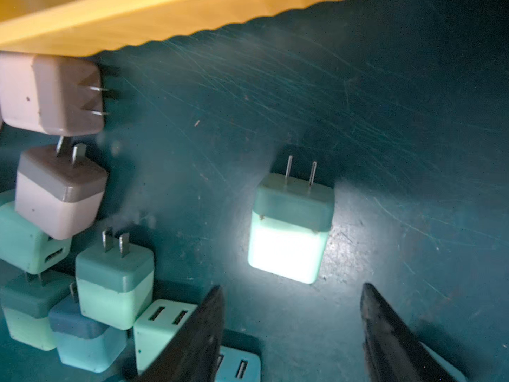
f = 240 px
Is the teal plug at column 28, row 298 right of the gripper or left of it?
Left.
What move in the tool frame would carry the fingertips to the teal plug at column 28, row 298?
0.190 m left, then 0.065 m down, then 0.050 m forward.
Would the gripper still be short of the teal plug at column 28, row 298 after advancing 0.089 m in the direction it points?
Nope.
